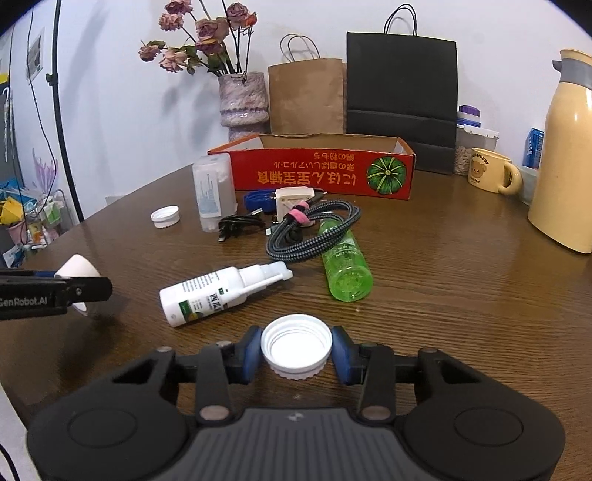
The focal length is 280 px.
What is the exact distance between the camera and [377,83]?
487mm

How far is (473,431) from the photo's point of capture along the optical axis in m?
0.042

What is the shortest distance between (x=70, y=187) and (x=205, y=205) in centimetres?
78.6

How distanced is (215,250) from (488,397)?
0.266 meters

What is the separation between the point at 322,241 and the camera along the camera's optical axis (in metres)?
0.201

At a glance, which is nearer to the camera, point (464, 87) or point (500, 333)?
point (500, 333)

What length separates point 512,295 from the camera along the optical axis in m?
0.195

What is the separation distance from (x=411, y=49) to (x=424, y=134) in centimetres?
20.4

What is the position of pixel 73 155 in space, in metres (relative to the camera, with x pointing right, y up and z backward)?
(-1.261, 0.628, -1.062)

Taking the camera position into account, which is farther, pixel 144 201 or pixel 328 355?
pixel 144 201

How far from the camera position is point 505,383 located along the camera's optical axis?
12.6 cm

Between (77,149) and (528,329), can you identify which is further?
(77,149)

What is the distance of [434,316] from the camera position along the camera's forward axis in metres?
0.184

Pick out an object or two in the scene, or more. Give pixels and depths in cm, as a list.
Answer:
- spray bottle (218, 289): 18.4 cm
- white cap (295, 346): 13.8 cm

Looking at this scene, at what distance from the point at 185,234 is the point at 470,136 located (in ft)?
1.983

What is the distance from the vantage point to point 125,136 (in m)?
0.899

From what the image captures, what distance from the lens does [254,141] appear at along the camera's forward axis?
0.570 meters

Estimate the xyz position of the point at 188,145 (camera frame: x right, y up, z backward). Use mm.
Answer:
(-382, 426, -846)
